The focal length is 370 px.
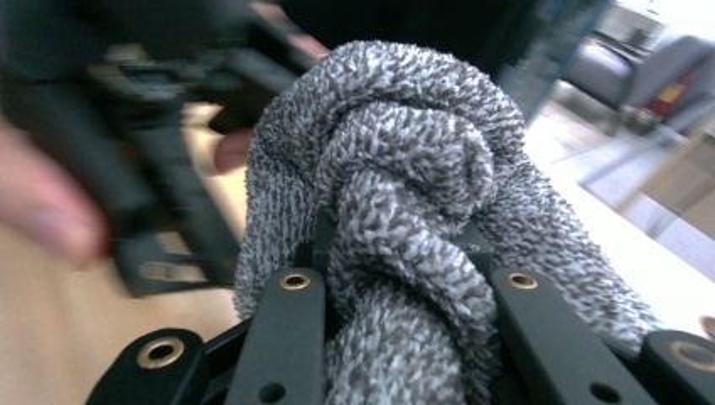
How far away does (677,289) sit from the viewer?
361 mm

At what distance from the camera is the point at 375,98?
8.0cm

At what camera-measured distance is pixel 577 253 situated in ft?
0.286

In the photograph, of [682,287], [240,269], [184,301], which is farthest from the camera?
[682,287]

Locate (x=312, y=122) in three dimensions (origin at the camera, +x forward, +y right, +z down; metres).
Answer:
(0.083, -0.010, -0.018)

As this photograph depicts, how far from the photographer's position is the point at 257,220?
0.299 feet

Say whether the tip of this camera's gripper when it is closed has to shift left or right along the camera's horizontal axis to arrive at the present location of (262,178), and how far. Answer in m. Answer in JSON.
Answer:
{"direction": "left", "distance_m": 0.033}

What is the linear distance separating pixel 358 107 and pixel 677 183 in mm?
1587

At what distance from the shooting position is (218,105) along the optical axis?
13.6 centimetres

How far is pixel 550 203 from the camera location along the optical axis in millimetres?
89

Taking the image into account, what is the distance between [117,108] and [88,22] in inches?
0.80

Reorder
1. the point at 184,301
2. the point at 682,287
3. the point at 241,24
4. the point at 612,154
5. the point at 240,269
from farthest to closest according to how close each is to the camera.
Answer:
the point at 612,154 > the point at 682,287 > the point at 184,301 > the point at 241,24 > the point at 240,269

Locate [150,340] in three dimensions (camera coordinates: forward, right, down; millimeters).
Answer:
(61, -34, 23)

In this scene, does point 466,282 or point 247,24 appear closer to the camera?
point 466,282

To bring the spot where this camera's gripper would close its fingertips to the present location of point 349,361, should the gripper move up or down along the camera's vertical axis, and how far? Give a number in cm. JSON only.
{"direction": "down", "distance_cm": 2.0}

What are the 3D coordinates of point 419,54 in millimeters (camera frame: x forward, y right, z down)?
(82, 14, -33)

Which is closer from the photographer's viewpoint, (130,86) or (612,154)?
(130,86)

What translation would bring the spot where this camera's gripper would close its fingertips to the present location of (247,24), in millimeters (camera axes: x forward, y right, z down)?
(16, -47, -69)

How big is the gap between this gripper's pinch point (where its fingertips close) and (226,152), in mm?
74

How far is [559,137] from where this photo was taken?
236.7 cm

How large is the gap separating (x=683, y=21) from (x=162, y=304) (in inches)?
176.73

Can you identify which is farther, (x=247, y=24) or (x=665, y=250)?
(x=665, y=250)

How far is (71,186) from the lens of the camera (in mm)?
92

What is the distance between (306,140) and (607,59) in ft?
10.247

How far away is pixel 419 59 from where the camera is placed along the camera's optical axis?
8.0 centimetres

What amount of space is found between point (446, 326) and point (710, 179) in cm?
153.9

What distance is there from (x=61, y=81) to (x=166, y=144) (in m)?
0.025
